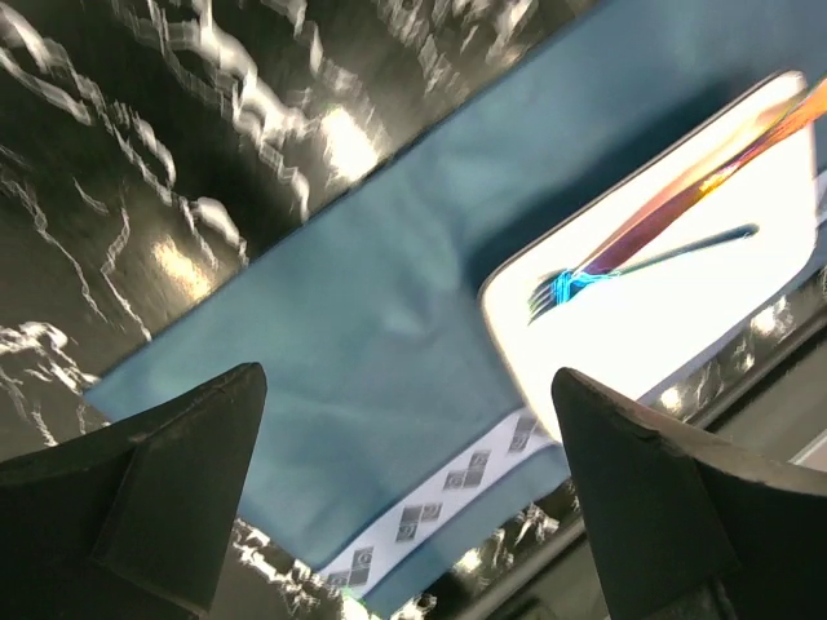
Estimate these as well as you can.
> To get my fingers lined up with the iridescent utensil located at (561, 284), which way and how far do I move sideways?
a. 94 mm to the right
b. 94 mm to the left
a. 94 mm to the right
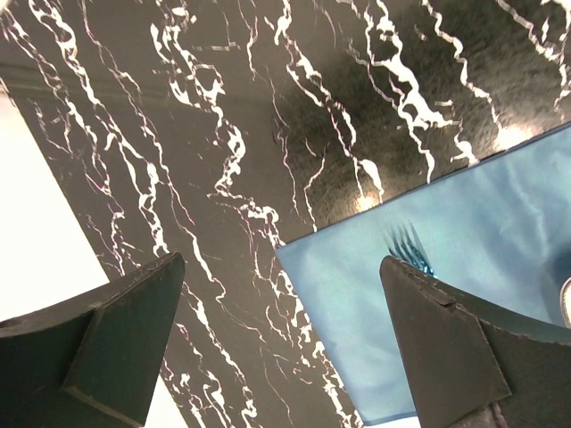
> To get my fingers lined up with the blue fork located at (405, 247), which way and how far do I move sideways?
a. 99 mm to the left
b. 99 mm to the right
b. 99 mm to the right
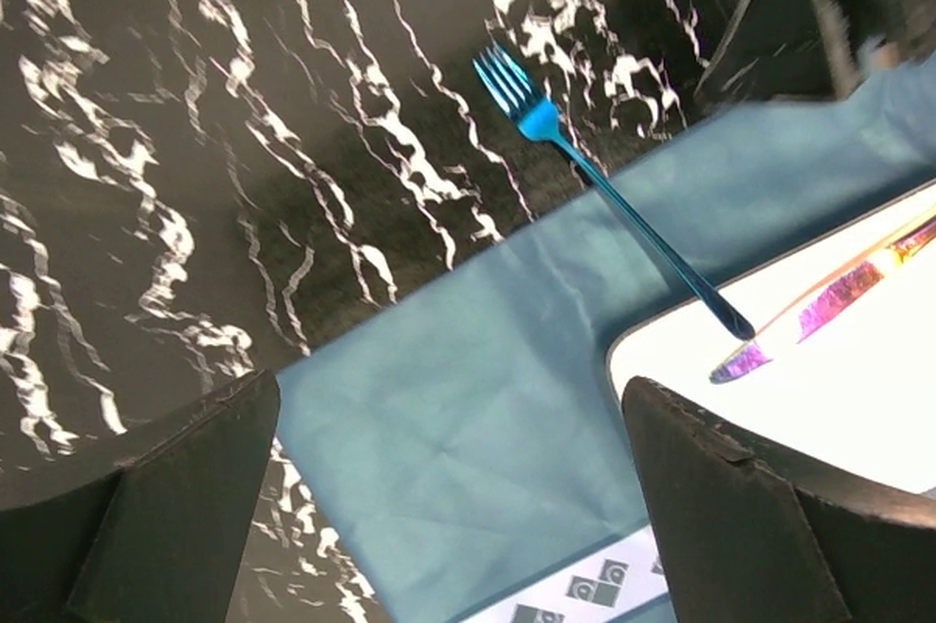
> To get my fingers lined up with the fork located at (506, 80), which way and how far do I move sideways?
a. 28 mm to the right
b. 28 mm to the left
a. 28 mm to the right
